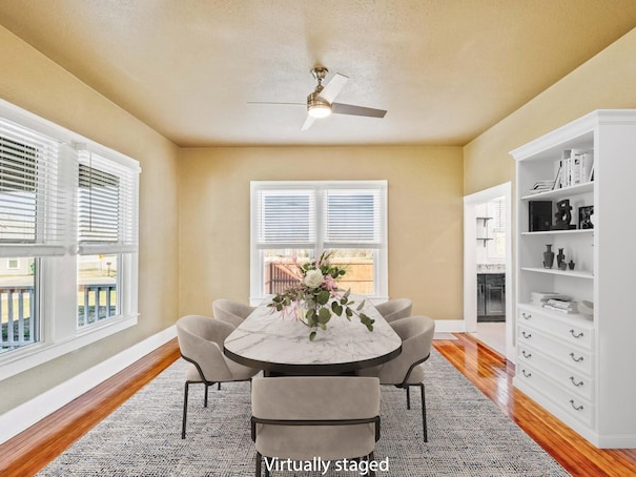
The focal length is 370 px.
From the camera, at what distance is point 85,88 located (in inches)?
133

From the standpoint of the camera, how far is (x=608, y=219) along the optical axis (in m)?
2.39

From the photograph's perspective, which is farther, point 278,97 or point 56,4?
point 278,97

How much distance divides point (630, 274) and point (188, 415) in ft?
10.5

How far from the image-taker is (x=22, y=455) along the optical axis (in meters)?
2.36

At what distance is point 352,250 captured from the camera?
5509 millimetres

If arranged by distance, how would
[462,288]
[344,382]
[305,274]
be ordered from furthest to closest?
1. [462,288]
2. [305,274]
3. [344,382]

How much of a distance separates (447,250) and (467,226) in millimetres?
448

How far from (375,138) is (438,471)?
3.96 m

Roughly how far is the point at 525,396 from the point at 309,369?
235 centimetres

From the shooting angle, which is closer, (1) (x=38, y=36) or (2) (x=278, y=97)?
(1) (x=38, y=36)

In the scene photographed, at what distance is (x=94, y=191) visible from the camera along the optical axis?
3.52m

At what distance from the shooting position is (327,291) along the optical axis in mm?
2339

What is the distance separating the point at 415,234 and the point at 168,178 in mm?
3614

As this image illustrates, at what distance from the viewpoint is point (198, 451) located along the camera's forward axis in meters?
2.37

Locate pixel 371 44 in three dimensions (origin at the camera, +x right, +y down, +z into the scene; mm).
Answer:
(379, -1367, 2626)

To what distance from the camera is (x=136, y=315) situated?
420 centimetres

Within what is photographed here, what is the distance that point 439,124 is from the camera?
14.6 ft

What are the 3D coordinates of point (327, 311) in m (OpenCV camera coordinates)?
(0.06, 0.43, 2.19)

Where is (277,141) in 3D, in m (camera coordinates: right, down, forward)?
(-0.57, -1.36, 5.21)

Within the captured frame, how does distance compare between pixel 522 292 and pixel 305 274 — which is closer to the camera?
pixel 305 274

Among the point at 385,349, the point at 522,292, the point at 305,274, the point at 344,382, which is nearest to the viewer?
the point at 344,382

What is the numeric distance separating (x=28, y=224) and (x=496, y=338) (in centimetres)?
522
